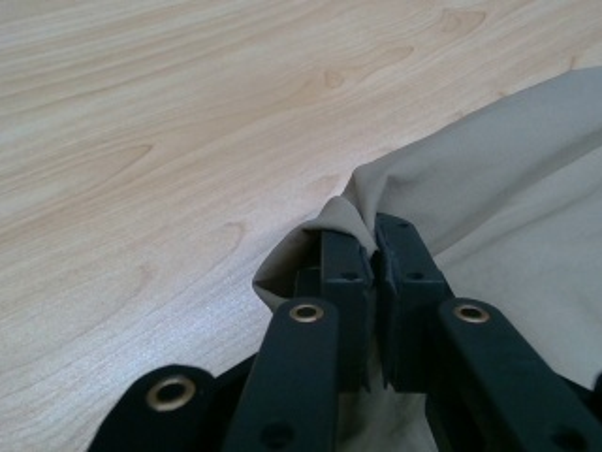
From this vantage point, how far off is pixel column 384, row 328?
3.2 inches

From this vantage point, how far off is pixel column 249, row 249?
7.0 inches

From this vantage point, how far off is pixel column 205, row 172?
7.8 inches

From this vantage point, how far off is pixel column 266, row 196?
7.5 inches

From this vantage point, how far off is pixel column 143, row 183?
7.6 inches

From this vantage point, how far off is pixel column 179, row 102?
8.7 inches

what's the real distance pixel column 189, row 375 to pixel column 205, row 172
5.7 inches

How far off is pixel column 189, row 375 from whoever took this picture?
2.5 inches

